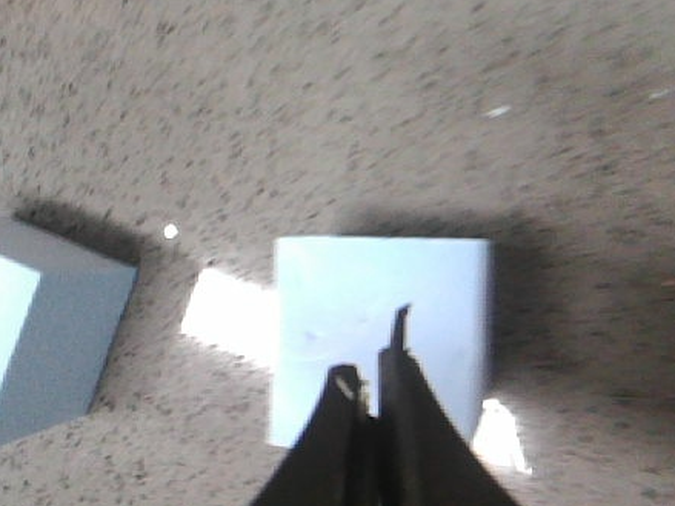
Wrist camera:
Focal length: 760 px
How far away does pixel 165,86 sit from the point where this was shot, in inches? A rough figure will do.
11
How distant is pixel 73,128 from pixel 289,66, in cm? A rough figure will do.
9
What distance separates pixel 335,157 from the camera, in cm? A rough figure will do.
27
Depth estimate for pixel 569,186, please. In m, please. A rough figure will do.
0.25
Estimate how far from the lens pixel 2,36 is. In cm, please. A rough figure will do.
30
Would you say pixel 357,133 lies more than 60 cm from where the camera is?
no
